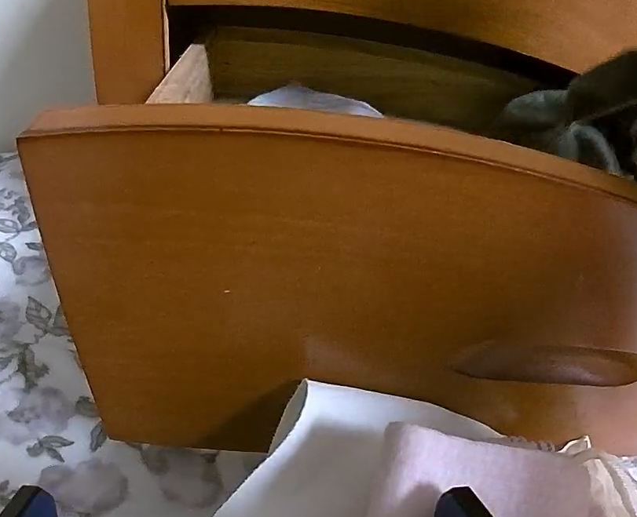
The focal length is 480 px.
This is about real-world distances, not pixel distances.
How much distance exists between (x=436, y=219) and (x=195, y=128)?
0.219 feet

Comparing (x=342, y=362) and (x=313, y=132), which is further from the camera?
(x=342, y=362)

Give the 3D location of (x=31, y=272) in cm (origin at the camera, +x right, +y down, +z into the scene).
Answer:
(-29.5, 0.4, 43.8)

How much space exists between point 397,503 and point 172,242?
93mm

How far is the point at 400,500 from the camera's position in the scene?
0.113 m

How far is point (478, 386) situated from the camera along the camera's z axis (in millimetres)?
176

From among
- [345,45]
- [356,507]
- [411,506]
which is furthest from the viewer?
[345,45]

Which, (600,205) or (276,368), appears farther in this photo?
(276,368)

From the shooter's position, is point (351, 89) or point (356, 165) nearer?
point (356, 165)

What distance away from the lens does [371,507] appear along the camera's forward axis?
115 mm

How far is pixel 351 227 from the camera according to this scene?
0.429 ft

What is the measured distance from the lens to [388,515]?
0.111m

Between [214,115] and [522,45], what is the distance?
0.855 ft

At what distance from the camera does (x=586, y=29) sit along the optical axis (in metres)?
0.272

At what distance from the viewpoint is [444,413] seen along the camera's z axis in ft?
0.583

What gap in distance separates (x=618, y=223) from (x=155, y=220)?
13.8 centimetres

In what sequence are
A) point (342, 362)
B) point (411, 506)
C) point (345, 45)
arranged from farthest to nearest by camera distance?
point (345, 45) → point (342, 362) → point (411, 506)

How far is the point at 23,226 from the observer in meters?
0.500

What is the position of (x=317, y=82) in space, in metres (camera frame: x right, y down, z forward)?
(0.003, -0.152, 0.397)

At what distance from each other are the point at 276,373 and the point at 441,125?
0.329 metres

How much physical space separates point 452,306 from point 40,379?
1.116 feet

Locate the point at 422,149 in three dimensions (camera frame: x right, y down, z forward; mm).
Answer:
(26, -28, 118)

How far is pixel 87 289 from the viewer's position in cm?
13.7
